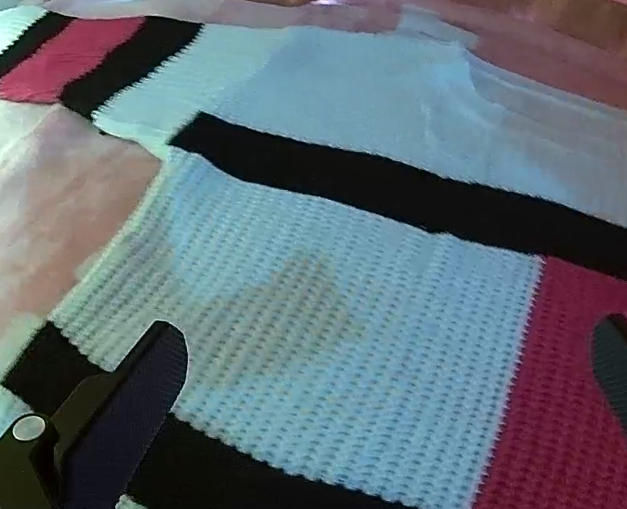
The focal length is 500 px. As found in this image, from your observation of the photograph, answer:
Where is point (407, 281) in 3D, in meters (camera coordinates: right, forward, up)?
(0.048, 0.254, -0.014)

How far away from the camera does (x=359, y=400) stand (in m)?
0.217

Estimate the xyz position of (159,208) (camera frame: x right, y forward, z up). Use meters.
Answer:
(-0.091, 0.286, 0.025)

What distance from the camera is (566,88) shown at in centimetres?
36.4

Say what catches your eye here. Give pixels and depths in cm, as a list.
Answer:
- sweater [354, 297]: 25.1 cm
- bed [7, 217]: 27.9 cm

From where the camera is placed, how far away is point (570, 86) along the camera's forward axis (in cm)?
36.5

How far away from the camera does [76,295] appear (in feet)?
0.821

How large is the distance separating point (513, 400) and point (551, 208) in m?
0.130

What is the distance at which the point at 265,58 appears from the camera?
0.374 metres

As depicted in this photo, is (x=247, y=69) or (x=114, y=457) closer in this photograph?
(x=114, y=457)

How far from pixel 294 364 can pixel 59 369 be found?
118 millimetres

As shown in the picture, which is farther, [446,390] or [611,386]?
[446,390]

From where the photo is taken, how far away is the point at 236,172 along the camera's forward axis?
0.302 meters

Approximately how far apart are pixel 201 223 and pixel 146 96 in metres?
0.132

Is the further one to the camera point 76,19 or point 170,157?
point 76,19

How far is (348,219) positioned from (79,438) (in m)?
0.217

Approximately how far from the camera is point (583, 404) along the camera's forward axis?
0.680 ft

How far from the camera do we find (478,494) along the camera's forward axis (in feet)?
0.616
